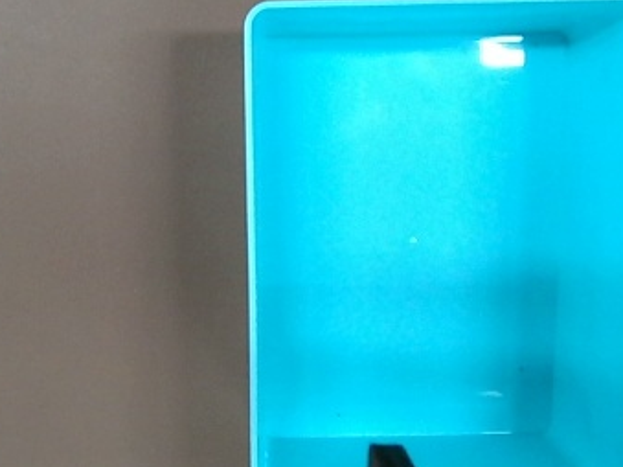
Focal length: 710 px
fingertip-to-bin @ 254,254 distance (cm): 25.2
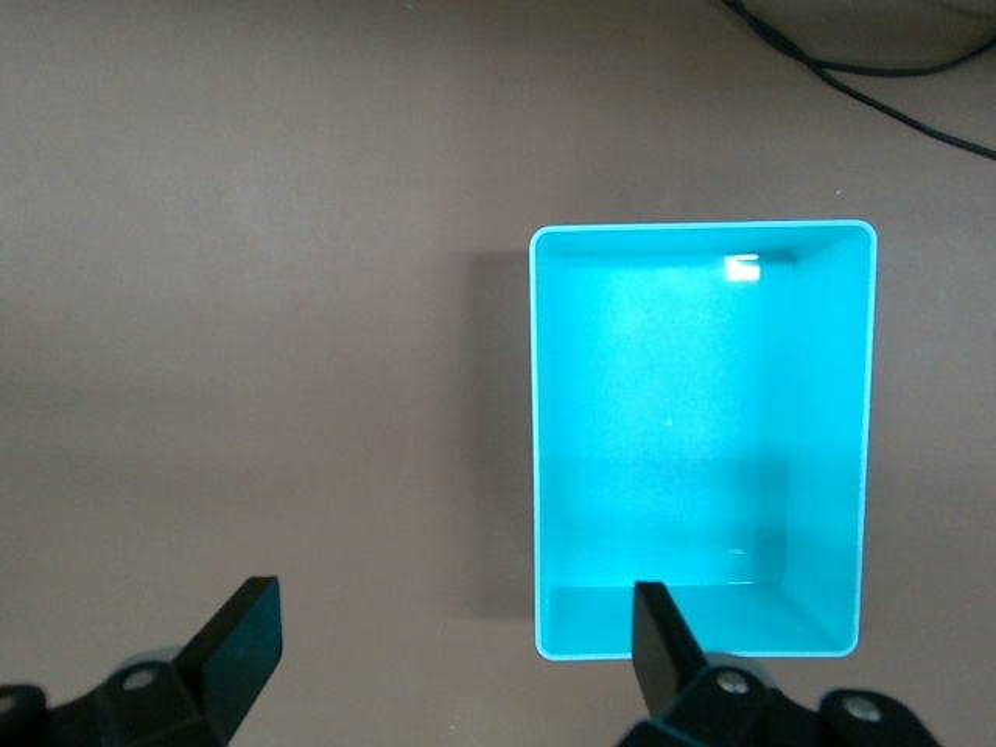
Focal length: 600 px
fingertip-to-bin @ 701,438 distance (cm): 41.2
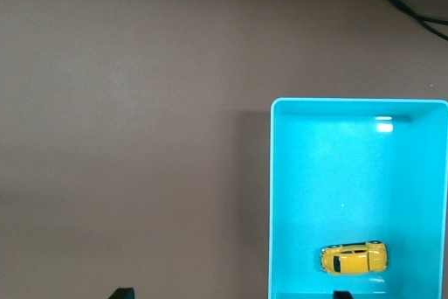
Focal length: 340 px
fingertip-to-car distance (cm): 41.0
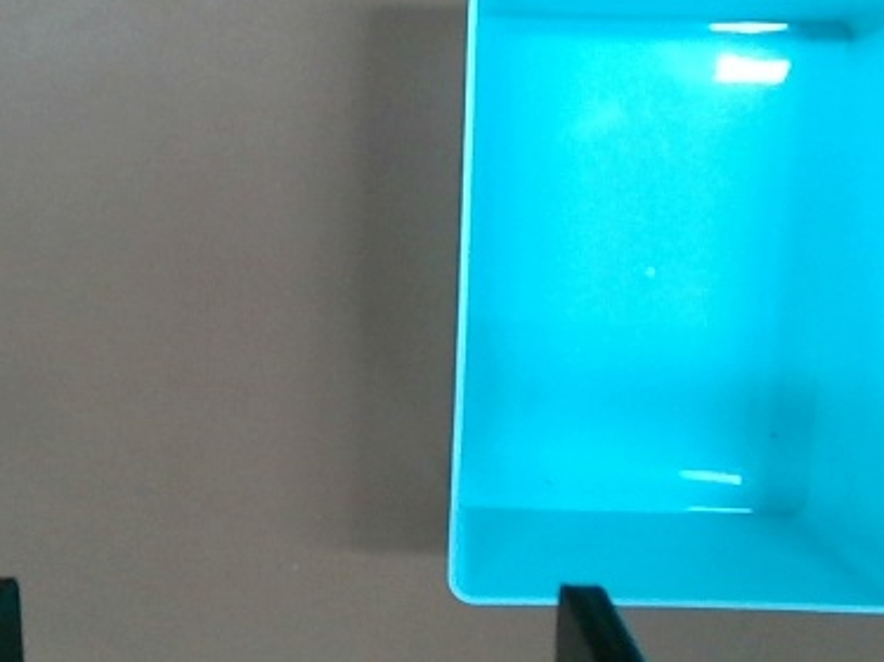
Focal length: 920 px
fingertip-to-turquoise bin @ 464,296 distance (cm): 30.5
